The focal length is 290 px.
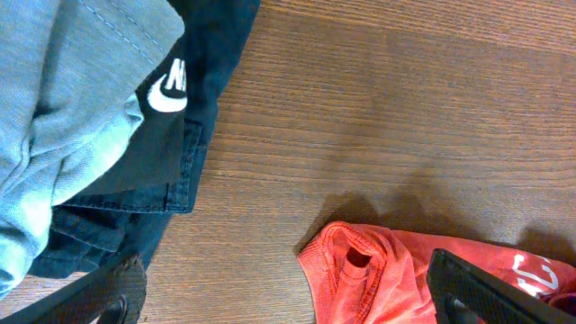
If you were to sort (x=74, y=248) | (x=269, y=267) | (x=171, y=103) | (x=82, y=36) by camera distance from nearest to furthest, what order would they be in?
(x=82, y=36) < (x=171, y=103) < (x=74, y=248) < (x=269, y=267)

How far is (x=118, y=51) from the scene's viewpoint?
3.63 inches

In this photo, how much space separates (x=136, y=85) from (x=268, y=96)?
93 mm

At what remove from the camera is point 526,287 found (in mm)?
238

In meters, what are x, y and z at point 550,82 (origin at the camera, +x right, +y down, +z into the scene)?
(0.199, -0.061, 0.219)

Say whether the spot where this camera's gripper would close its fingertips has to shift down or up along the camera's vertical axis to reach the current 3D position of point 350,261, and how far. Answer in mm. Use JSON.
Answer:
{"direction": "down", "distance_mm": 34}

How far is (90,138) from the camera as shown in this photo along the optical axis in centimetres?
10.4

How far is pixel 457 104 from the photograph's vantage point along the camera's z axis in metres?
0.21

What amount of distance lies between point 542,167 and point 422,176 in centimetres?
11.0

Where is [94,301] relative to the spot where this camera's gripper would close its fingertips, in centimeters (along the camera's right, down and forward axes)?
(-4.6, 0.0, -2.5)

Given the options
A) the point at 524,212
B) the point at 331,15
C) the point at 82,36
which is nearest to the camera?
the point at 82,36

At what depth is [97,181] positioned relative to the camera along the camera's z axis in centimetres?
12.9

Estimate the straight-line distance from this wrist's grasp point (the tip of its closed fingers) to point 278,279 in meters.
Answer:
0.13

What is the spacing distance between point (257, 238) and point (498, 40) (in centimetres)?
21.8

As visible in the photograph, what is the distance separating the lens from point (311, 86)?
0.18 meters

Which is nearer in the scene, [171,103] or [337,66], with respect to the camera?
[171,103]

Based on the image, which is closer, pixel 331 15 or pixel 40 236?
pixel 40 236

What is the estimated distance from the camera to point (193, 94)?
0.15 m

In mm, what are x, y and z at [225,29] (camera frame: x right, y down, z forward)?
(-31, -65, 143)

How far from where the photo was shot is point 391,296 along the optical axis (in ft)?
0.65

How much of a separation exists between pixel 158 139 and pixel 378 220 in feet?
0.52

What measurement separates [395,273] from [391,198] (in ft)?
0.17

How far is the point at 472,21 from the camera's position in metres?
0.20

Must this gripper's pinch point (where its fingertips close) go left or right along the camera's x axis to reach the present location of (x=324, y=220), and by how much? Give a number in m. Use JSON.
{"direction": "right", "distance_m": 0.026}

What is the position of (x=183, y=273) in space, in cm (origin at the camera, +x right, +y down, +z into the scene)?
(-7.1, 7.4, 19.5)

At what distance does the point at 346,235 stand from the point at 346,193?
2.9cm

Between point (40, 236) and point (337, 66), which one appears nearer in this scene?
point (40, 236)
